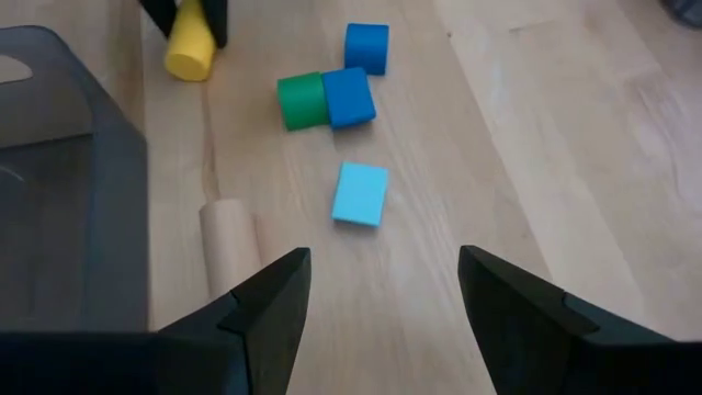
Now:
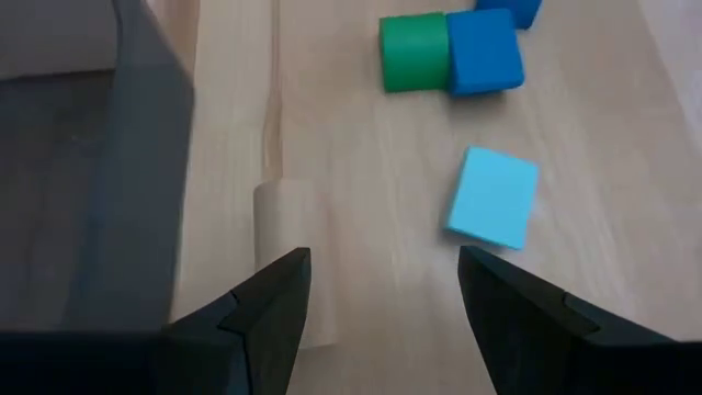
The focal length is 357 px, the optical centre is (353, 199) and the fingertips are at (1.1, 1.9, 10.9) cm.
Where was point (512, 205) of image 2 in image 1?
[372, 197]
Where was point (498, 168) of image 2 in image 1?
[361, 174]
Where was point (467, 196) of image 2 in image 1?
[343, 195]
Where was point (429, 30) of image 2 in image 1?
[310, 85]
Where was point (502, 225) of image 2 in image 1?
[366, 211]
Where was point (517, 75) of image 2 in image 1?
[370, 111]
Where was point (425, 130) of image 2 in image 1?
[316, 153]
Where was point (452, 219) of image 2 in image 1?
[334, 212]
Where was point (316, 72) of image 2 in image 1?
[237, 122]
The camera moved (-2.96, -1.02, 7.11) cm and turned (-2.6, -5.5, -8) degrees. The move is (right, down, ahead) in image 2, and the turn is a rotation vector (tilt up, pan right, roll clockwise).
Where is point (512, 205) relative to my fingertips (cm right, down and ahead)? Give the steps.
Match in image 1: (372, 197)
Lens distortion: small
Without the rotation = (372, 197) rotated by (2.6, 5.5, 8) degrees = (408, 186)
Shift in x = 408 − 512 = -104 px
Pixels from centre = 408 − 353 = 55 px
Depth = (focal length × move right − pixels from centre × move ahead) ÷ shift = (357 × (-2.96) − 55 × 7.11) ÷ (-104) = (-1056.72 − 391.05) ÷ (-104) = -1447.77 ÷ (-104) = 13.9 cm
Right of the camera = (x − centre x) × depth ÷ focal length = (512 − 353) × 13.9 ÷ 357 = 6.2 cm
Down from the camera = (y − centre y) × depth ÷ focal length = (205 − 199) × 13.9 ÷ 357 = 0.2 cm
Offset = (right, down, depth) − fingertips = (6.2, 0.2, 13.9) − (1.1, 1.9, 10.9) = (5.1, -1.7, 3.0) cm
Between the fingers? no
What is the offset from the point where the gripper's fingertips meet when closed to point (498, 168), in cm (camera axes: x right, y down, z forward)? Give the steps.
Match in image 1: (361, 174)
Lens distortion: small
Without the rotation = (361, 174) rotated by (2.6, 5.5, 8) degrees = (400, 161)
Shift in x = 400 − 498 = -98 px
Pixels from centre = 400 − 353 = 47 px
Depth = (focal length × move right − pixels from centre × move ahead) ÷ shift = (357 × (-2.96) − 47 × 7.11) ÷ (-98) = (-1056.72 − 334.17) ÷ (-98) = -1390.89 ÷ (-98) = 14.2 cm
Right of the camera = (x − centre x) × depth ÷ focal length = (498 − 353) × 14.2 ÷ 357 = 5.8 cm
Down from the camera = (y − centre y) × depth ÷ focal length = (168 − 199) × 14.2 ÷ 357 = -1.2 cm
Offset = (right, down, depth) − fingertips = (5.8, -1.2, 14.2) − (1.1, 1.9, 10.9) = (4.7, -3.1, 3.3) cm
Between the fingers? no
